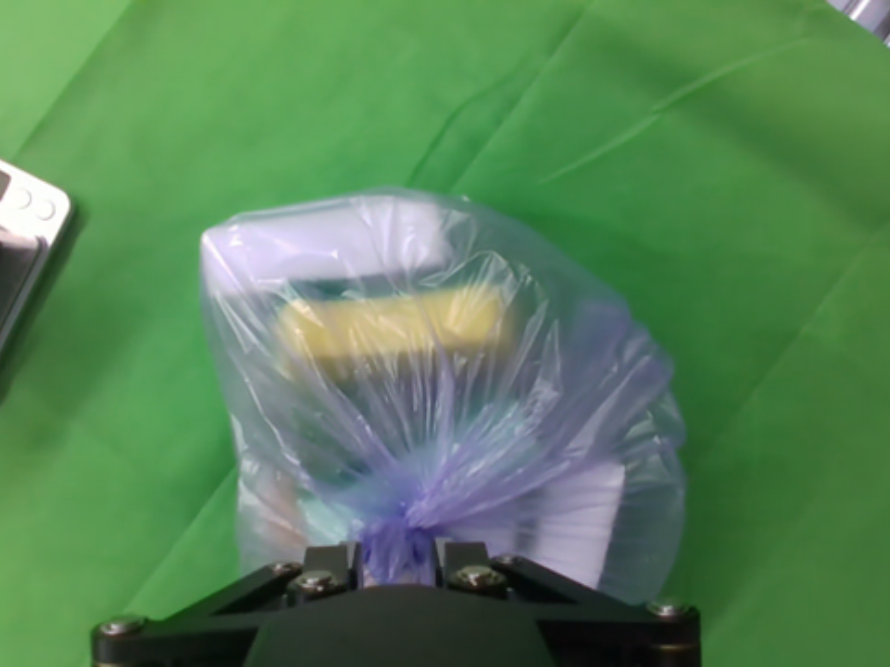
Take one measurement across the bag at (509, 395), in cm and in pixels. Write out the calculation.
Physical size ~ 18.7 cm
Edge pixels: (219, 375), (676, 407)
Size in pixels = sqrt((676 - 219)**2 + (407 - 375)**2) = 458 px
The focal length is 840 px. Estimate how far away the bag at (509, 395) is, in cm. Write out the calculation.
Distance from the camera = focal length * physical size / size in pixels = 840 * 18.7 / 458 = 34.3 cm
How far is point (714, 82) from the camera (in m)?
0.412
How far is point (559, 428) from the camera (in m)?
0.319
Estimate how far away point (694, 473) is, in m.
0.417
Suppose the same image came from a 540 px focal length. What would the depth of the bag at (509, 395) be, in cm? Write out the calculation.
Distance from the camera = focal length * physical size / size in pixels = 540 * 18.7 / 458 = 22.0 cm
